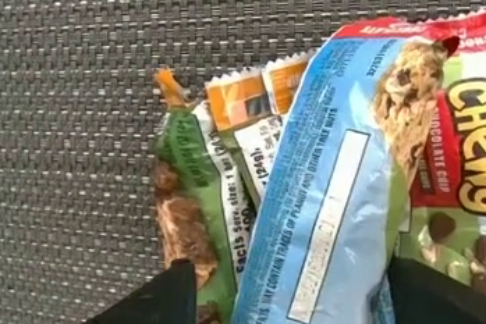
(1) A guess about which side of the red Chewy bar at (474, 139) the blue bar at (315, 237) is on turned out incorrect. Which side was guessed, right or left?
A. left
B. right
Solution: B. right
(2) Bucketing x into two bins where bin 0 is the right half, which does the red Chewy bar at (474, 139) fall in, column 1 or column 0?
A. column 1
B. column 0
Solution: B. column 0
